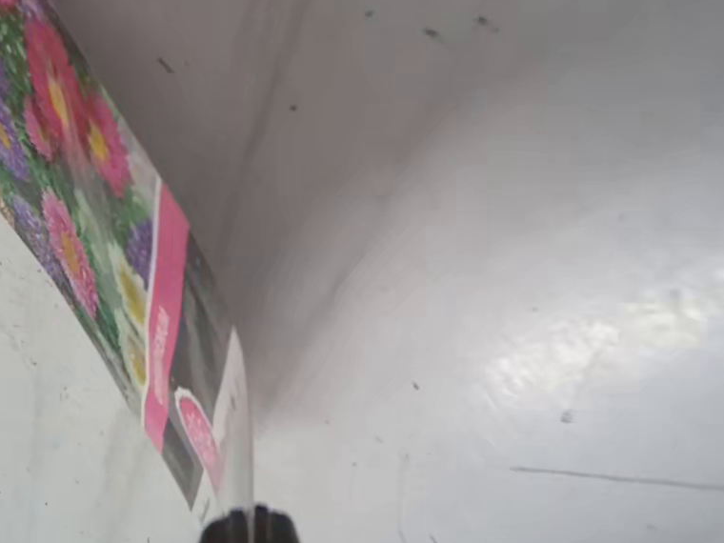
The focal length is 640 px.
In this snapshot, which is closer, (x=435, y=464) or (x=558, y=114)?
(x=558, y=114)

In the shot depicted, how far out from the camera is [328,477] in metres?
0.191

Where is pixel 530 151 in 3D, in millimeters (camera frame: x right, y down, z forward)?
(28, -20, 118)

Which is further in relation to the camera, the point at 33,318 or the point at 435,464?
the point at 33,318

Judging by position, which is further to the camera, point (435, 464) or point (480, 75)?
point (435, 464)

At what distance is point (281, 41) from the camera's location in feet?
0.420

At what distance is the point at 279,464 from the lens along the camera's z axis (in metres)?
0.200

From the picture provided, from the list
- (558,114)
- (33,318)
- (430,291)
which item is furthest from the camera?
(33,318)

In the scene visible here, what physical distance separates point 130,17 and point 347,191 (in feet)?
0.216

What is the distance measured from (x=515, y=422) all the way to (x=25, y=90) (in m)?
0.136

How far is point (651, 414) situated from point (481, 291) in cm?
3.6

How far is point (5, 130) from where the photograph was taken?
16.6 centimetres

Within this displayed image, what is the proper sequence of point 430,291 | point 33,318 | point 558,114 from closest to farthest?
point 558,114 → point 430,291 → point 33,318

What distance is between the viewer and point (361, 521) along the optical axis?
0.633 feet

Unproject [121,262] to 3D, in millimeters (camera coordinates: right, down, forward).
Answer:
(-59, -2, 148)

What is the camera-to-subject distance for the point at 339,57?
125 mm

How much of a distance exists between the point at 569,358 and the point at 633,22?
61 mm

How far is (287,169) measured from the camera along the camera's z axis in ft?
0.472

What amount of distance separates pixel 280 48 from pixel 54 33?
5.0 cm

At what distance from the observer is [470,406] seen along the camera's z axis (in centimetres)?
15.4

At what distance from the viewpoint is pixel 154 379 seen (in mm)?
161

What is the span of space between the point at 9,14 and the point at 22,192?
6.0 centimetres

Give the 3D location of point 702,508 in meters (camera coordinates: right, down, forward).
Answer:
(0.062, 0.040, 0.139)
